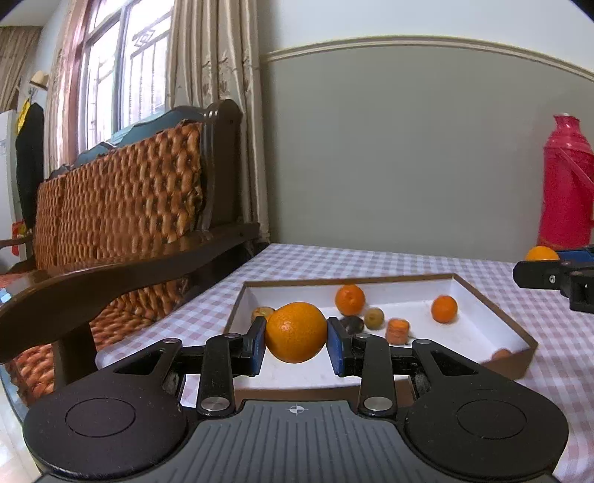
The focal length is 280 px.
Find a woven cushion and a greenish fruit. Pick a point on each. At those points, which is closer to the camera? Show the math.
Woven cushion: at (118, 207), depth ≈ 72.2 cm
Greenish fruit: at (373, 317), depth ≈ 33.0 cm
Comparison: 33.0 < 72.2
Closer to the camera: greenish fruit
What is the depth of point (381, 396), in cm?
6.4
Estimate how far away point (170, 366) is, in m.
0.08
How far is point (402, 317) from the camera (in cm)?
35.7
